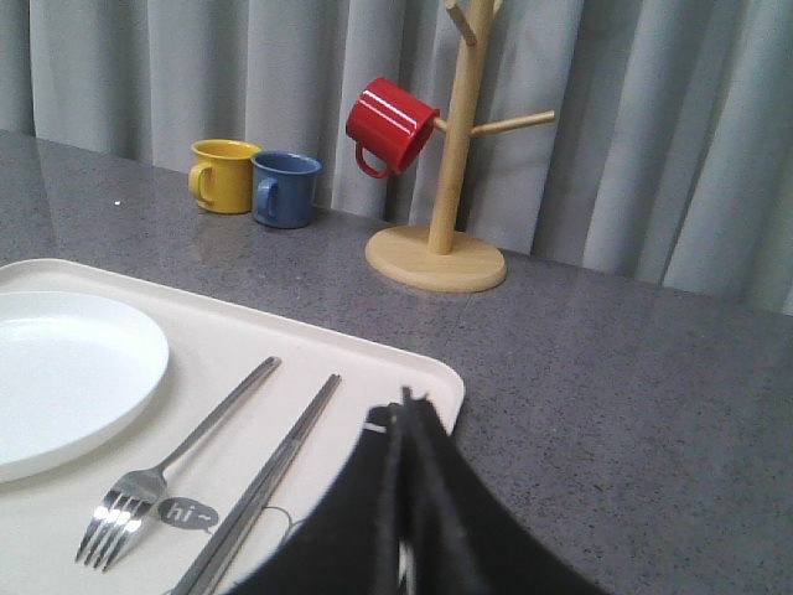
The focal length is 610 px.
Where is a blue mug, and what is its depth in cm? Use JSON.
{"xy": [285, 176], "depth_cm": 63.6}
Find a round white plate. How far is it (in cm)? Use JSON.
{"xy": [83, 358], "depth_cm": 40.2}
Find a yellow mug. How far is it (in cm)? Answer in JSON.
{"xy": [221, 174], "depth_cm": 66.5}
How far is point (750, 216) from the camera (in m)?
0.617
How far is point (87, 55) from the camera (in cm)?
77.3
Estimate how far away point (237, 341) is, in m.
0.444
